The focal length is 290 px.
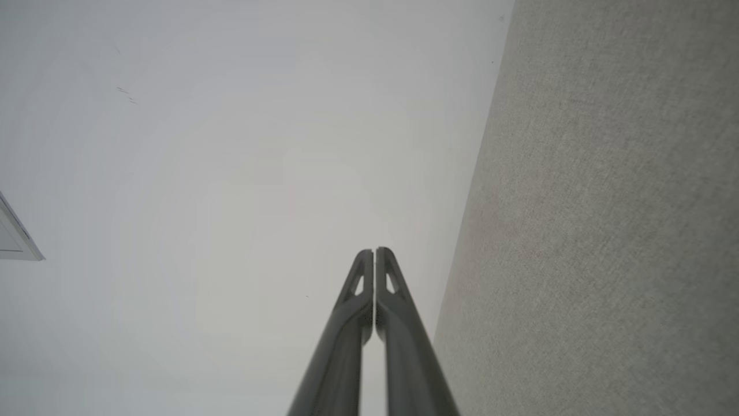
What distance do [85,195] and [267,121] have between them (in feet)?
1.22

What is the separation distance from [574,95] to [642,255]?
0.12 m

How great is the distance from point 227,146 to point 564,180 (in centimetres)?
49.1

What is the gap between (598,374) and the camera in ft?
0.55

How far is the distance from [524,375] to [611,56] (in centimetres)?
24.6

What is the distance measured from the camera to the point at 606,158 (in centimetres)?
16.7

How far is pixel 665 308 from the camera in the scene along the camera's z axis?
0.13 m

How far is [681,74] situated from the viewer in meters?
0.12

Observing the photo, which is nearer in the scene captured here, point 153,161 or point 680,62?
point 680,62

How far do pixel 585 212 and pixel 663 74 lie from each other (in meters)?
0.09

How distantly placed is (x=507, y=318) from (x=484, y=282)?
6.2 centimetres

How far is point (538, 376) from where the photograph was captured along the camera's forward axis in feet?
0.72

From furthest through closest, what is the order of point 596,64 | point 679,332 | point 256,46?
1. point 256,46
2. point 596,64
3. point 679,332

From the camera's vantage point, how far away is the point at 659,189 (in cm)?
13.5

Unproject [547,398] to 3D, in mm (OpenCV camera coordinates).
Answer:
(135, 145, 209)

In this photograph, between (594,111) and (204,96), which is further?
(204,96)

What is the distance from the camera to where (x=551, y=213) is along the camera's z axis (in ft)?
0.70

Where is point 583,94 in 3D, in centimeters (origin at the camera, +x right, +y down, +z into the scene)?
(14.5, -7.6, 18.8)

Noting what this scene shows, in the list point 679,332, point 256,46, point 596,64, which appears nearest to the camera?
point 679,332

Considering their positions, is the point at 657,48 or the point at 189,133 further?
the point at 189,133

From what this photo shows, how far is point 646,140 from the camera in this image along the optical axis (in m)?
0.14

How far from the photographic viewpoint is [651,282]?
0.14 meters

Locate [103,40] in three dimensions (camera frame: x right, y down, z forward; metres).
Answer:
(-0.408, -0.257, 0.419)
